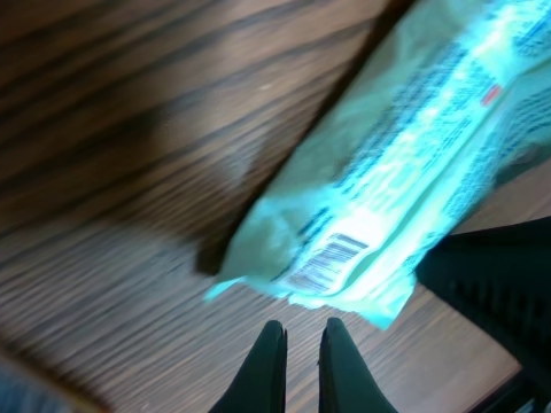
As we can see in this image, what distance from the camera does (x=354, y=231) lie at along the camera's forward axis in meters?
0.096

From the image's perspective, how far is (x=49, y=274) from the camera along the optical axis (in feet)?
0.295

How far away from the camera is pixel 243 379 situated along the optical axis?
0.066 metres

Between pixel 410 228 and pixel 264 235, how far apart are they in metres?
0.040

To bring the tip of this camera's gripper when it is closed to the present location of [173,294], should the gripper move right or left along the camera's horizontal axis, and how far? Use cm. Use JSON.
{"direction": "left", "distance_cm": 3.4}

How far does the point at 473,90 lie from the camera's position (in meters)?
0.082

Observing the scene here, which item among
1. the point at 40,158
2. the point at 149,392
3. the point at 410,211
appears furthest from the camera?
the point at 149,392

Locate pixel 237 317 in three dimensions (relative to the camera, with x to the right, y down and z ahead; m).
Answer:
(-0.012, 0.036, 0.124)

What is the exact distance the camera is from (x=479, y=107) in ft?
0.277

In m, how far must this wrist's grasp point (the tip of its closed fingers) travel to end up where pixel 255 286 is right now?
0.020

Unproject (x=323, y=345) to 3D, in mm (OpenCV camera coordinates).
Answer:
(10, 30, 79)

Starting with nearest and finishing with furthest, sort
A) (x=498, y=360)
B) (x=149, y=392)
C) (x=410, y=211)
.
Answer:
(x=410, y=211)
(x=149, y=392)
(x=498, y=360)

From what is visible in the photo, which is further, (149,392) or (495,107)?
(149,392)

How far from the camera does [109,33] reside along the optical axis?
0.071 m

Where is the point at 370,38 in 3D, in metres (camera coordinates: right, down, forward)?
(0.024, -0.042, 0.092)

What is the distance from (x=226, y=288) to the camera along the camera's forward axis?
0.115 metres

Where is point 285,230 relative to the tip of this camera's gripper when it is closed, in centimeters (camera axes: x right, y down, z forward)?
(-0.2, -2.8, 0.2)

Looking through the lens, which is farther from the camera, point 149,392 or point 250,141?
point 149,392

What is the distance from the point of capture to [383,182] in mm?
90

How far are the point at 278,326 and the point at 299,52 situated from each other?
65mm

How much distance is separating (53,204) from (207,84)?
0.042 meters

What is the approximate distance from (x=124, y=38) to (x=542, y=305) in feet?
0.422

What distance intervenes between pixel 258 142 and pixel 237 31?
0.086 feet

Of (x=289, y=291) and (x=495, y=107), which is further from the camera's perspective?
(x=289, y=291)

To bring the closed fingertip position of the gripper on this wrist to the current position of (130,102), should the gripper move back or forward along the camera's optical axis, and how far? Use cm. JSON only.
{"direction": "back", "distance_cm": 1.7}

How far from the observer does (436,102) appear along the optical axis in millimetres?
82
